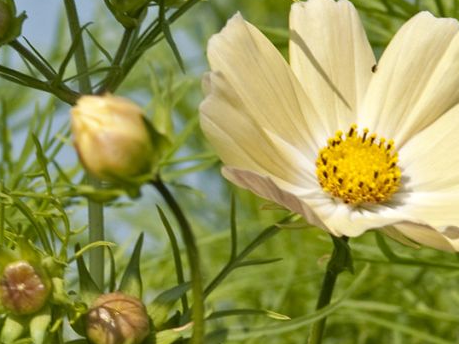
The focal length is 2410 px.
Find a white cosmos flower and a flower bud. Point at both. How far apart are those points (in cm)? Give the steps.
White cosmos flower: at (373, 126), depth ≈ 49.9 cm
Flower bud: at (112, 137), depth ≈ 39.1 cm
Offset across the image ≈ 5.5 cm
Depth offset = 49.9 - 39.1 = 10.8 cm
Total distance = √(offset across the image² + depth offset²) = √(5.5² + 10.8²) = 12.1 cm
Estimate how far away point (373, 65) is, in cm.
50.4
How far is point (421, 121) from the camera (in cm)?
49.9
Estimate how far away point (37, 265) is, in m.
0.458
